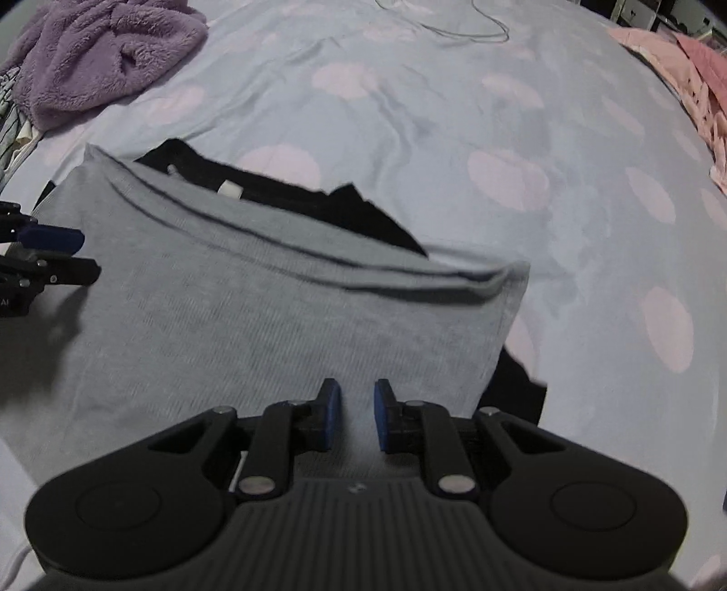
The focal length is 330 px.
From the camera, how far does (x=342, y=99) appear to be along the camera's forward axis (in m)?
0.274

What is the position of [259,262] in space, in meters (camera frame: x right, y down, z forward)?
(-0.053, -0.023, 0.174)

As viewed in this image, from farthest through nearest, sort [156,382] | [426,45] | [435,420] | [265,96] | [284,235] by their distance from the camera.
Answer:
[426,45]
[265,96]
[284,235]
[156,382]
[435,420]

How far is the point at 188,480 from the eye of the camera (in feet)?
0.174

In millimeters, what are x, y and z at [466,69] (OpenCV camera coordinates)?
(127, -277, 311)

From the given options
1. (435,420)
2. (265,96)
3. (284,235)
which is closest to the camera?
(435,420)

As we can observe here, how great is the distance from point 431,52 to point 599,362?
0.385 m

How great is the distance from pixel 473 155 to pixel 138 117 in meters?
0.347

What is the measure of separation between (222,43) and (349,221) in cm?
38.8

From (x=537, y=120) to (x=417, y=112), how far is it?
134 millimetres

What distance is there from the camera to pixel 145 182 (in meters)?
0.216

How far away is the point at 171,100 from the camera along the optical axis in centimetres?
28.1

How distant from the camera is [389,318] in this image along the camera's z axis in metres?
0.163

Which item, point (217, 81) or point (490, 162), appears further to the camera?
point (217, 81)

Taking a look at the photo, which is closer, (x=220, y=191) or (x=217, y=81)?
(x=220, y=191)

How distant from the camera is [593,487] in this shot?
0.047 meters

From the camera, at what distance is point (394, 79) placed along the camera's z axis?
29.2 centimetres

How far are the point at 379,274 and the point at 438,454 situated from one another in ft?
0.376

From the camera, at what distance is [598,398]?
17.5 centimetres

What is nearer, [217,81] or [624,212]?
[624,212]

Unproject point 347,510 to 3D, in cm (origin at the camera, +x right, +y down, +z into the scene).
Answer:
(-0.2, 3.4, 5.0)

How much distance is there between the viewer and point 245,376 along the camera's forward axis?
0.152 meters

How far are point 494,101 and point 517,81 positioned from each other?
0.264 feet
